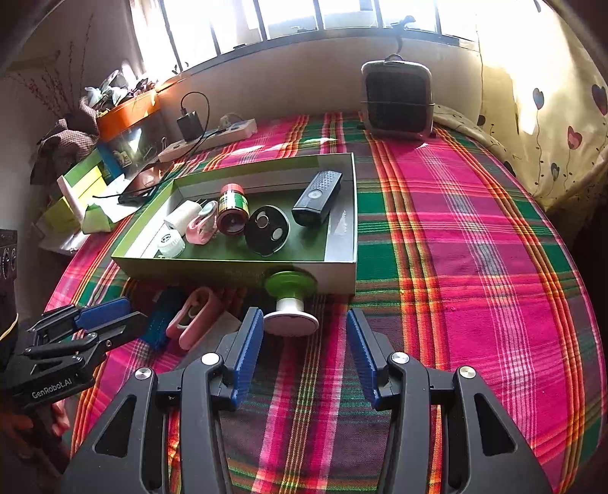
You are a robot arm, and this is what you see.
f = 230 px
Jaw opening for the red bottle? Measure in centimetres.
3 cm.
Estimate depth: the green-topped white spool. Measure in centimetres.
13 cm.
